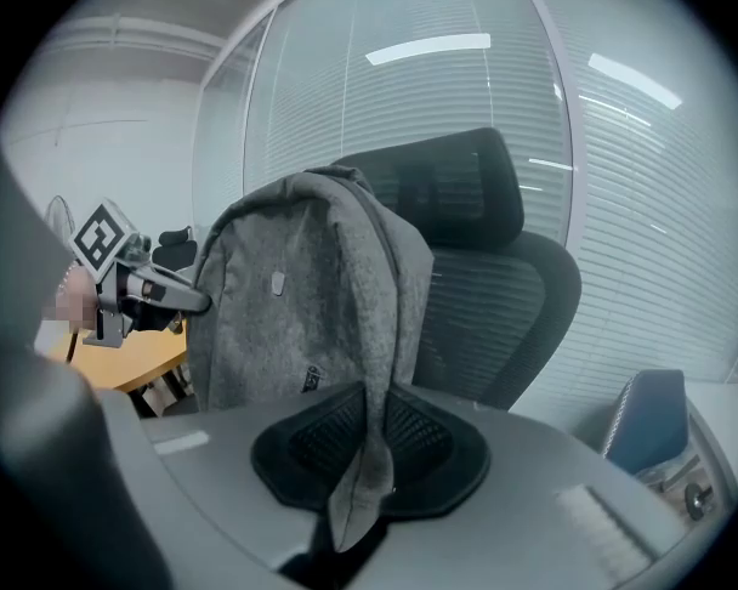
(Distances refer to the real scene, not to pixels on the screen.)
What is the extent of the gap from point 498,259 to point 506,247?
2.3cm

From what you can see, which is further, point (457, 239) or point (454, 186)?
point (457, 239)

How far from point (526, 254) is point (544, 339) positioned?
0.109m

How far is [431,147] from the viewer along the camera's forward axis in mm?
230

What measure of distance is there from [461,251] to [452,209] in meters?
0.066

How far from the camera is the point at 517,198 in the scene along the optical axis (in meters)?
0.139

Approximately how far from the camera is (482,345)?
253 mm

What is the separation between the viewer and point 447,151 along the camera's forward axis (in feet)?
0.672

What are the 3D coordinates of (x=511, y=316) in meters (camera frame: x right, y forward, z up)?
(0.199, 0.215, -0.030)

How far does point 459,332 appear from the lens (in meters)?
0.282

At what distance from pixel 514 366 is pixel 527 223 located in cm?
27.1

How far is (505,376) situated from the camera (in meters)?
0.204

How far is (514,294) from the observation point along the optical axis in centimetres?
21.2

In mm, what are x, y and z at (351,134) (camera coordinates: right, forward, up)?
(-49, 388, 420)

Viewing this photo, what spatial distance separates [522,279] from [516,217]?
92mm

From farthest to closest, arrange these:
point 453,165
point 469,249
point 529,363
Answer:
point 469,249 → point 453,165 → point 529,363

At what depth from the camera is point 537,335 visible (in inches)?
6.91

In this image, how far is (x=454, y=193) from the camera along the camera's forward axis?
206 millimetres

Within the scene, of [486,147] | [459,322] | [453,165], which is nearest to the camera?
[486,147]

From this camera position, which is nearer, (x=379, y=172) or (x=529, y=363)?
(x=529, y=363)

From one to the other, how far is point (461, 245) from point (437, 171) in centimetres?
11.1

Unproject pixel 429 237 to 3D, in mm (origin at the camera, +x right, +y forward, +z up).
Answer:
(92, 266, 89)

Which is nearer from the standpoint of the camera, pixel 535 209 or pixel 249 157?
pixel 535 209
